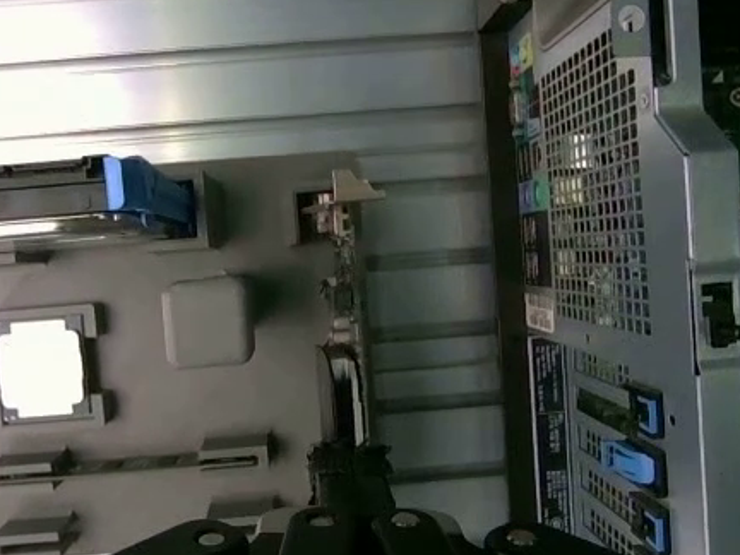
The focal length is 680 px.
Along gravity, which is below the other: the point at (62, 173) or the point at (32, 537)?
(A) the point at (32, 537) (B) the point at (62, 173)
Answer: (A) the point at (32, 537)
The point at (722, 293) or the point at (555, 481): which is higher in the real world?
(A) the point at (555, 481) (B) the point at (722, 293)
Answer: (B) the point at (722, 293)
